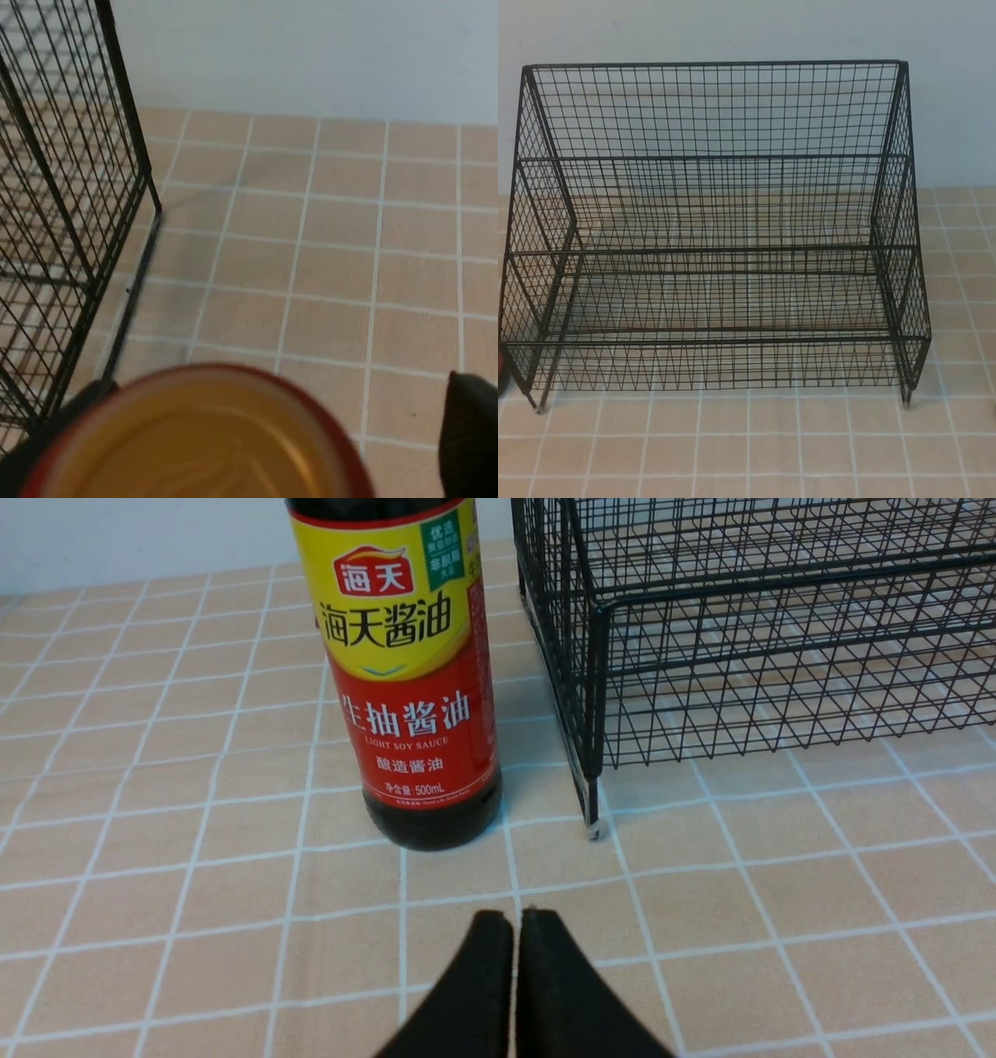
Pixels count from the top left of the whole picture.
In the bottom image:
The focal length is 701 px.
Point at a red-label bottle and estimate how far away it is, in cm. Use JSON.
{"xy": [405, 677], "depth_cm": 26.1}
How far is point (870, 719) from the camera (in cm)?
38.1
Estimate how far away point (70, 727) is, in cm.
41.8
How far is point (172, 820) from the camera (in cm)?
35.6
